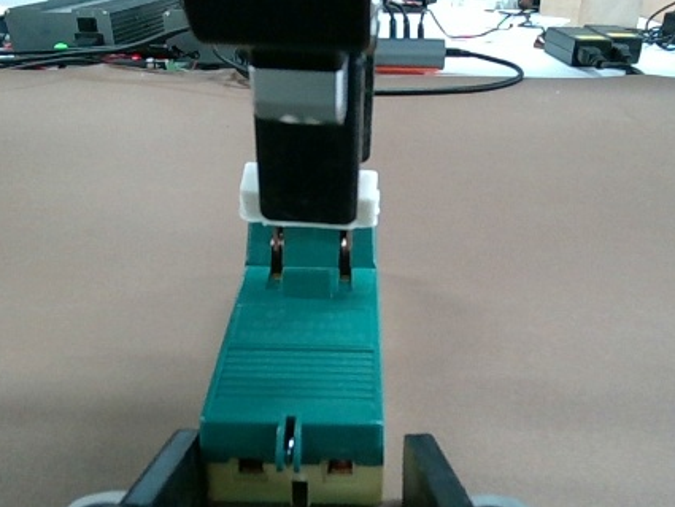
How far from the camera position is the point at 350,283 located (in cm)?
19.3

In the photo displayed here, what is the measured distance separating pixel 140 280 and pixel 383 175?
16.2 cm

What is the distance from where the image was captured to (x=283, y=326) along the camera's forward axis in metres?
0.173

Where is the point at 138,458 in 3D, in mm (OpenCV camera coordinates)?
(-54, 56, 168)

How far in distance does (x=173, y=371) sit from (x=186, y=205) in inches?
5.54

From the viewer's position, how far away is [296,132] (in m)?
0.145

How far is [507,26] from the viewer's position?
943mm

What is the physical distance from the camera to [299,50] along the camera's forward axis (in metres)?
0.123

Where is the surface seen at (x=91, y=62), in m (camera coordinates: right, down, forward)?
(-0.258, -0.200, 0.653)

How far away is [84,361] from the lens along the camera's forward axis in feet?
0.678

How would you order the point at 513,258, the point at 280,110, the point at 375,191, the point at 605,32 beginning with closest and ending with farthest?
the point at 280,110, the point at 375,191, the point at 513,258, the point at 605,32

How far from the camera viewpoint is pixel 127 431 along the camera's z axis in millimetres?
177

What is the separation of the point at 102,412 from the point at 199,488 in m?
0.056

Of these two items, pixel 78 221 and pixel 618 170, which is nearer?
pixel 78 221

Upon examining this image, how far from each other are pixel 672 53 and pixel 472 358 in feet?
2.350

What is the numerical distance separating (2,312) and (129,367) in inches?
2.67

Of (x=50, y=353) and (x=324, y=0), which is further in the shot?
(x=50, y=353)

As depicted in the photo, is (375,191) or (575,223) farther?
(575,223)

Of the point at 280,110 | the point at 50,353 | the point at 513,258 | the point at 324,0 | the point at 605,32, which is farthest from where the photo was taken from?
the point at 605,32

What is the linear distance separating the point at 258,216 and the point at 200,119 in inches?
12.62

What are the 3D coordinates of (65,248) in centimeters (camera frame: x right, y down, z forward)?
(-12.2, -0.2, 28.1)

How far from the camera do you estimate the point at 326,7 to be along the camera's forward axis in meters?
0.113

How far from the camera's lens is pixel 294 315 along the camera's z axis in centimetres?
17.8
